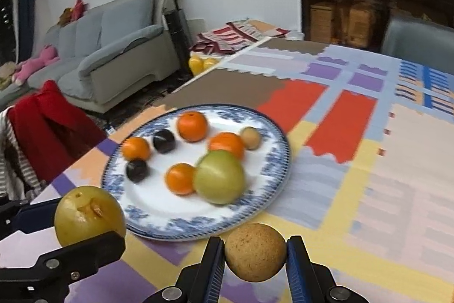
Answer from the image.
Assuming the camera doesn't move, which way should the plate at x=156, y=213 be pushed sideways so it sits in the horizontal centre of the image?

Right

Find the plate at x=156, y=213 in the image. Is the small round brown fruit at x=254, y=250 to the right or left of it?

Right

Horizontally in the photo, is the path from the small round brown fruit at x=254, y=250 to the red garment at x=54, y=132 to the right or to the left?

Left

is a 6cm opening between the fingers too small for the small round brown fruit at x=254, y=250? (Y/N)

N

On screen, must the red garment at x=54, y=132 move down or up to reach the plate at x=156, y=213?

Down

